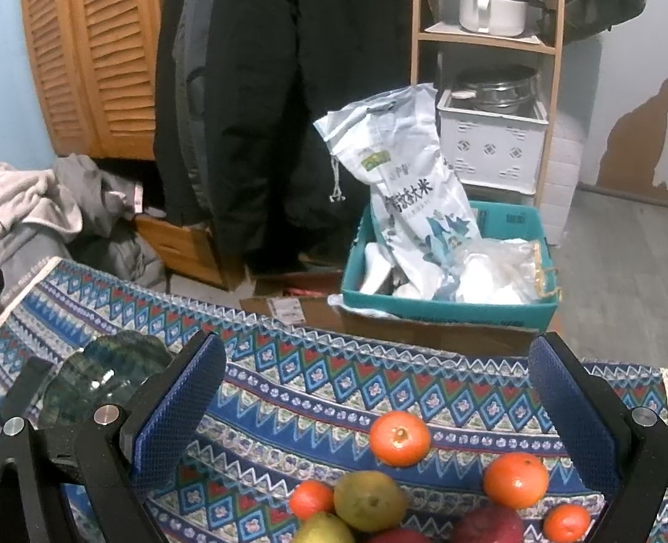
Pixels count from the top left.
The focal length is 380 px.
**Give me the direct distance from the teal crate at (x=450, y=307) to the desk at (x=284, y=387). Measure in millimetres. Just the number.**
271

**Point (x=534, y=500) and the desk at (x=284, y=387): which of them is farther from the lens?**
desk at (x=284, y=387)

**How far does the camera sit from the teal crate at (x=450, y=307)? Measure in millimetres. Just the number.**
552

